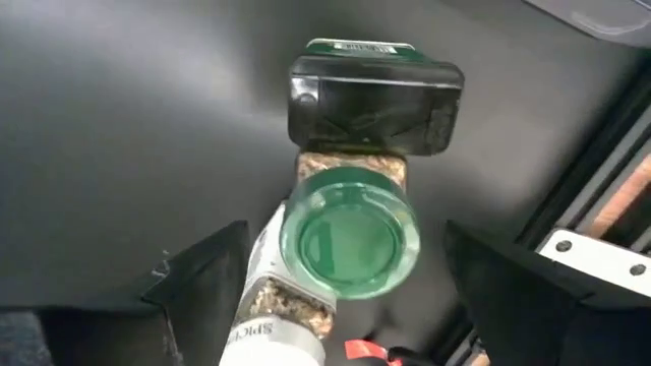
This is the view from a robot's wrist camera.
closer to camera (pixel (493, 69) vs the green-lidded jar seen at (351, 236)):
the green-lidded jar seen at (351, 236)
closer to camera (the white-labelled jar seen at (280, 320) vs pixel (455, 308)):
the white-labelled jar seen at (280, 320)
closer to camera (pixel (69, 49) vs pixel (333, 245)):
pixel (333, 245)
closer to camera (pixel (365, 15) vs pixel (457, 106)):
pixel (457, 106)
